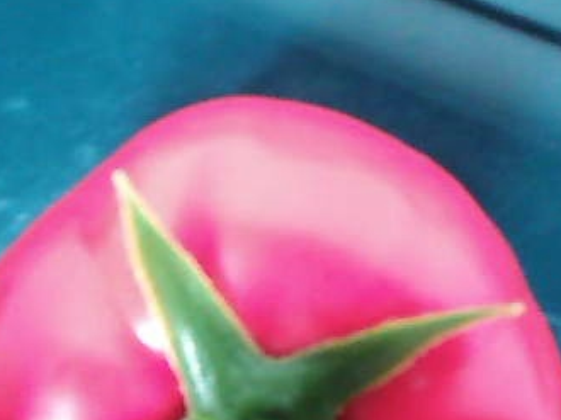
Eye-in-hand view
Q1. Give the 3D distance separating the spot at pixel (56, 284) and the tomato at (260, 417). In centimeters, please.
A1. Roughly 2.5 cm.

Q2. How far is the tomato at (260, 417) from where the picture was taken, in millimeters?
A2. Depth: 68 mm.

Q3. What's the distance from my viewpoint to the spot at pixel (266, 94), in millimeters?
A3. The camera is 132 mm from the spot at pixel (266, 94).

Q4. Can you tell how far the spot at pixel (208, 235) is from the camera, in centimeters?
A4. Depth: 7.3 cm.

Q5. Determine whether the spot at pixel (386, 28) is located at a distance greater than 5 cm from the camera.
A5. yes

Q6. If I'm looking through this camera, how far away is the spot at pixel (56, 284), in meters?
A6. It's about 0.077 m away.

